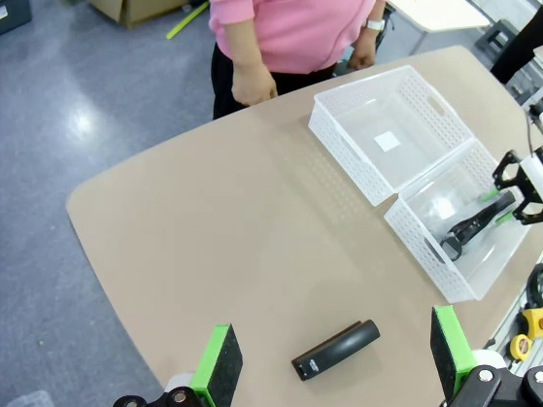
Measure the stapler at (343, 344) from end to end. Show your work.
Real span ~ 12.3 cm
Edge pixels: (296, 372), (376, 325)
Span in the image = sqrt((376 - 296)**2 + (372 - 325)**2) = 93 px
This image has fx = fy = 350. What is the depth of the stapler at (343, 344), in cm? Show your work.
Depth = focal length * real span / span in the image = 350 * 12.3 / 93 = 46.3 cm
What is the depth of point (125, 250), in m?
0.443
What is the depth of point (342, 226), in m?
0.564
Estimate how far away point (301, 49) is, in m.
0.710
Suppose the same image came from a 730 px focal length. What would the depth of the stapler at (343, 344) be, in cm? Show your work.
Depth = focal length * real span / span in the image = 730 * 12.3 / 93 = 96.5 cm
